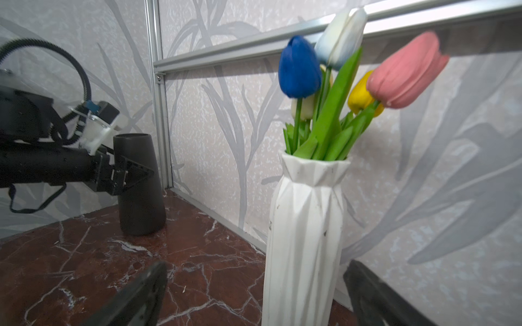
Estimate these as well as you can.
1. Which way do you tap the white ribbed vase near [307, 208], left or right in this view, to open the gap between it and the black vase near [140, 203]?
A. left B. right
B.
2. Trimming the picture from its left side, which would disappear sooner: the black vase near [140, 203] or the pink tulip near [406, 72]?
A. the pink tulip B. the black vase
B.
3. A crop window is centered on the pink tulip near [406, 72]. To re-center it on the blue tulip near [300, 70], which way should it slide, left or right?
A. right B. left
B.
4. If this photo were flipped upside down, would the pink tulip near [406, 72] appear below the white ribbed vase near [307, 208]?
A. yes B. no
A.
